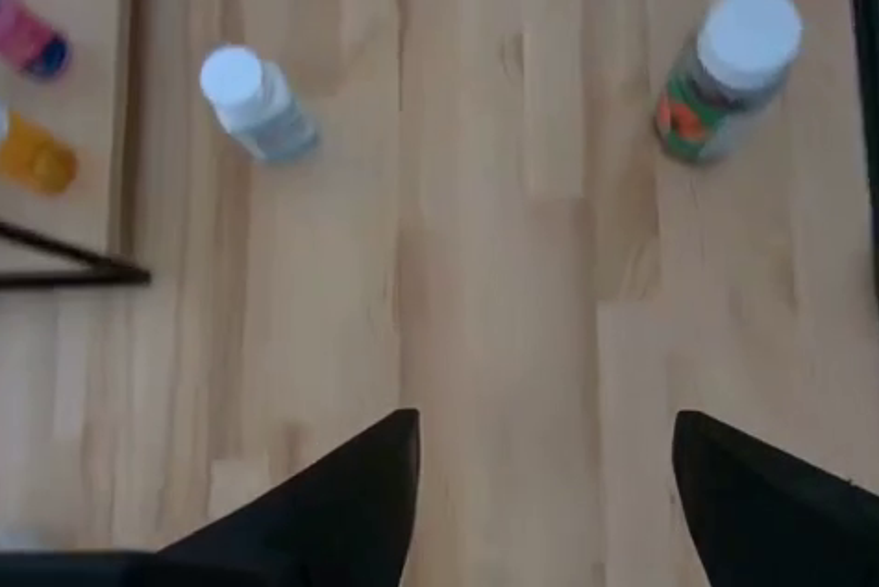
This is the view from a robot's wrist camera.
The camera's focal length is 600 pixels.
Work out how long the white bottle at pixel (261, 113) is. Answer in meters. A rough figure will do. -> I make the white bottle at pixel (261, 113) about 0.08 meters.
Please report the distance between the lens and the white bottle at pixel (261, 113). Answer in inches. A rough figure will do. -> 15 inches, roughly.
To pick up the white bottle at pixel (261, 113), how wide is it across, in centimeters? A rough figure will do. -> My estimate is 5 centimeters.
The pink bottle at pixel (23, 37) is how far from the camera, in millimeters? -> Roughly 375 millimeters from the viewpoint.
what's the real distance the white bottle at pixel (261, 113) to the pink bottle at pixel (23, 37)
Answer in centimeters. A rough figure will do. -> About 16 centimeters, straight-line.
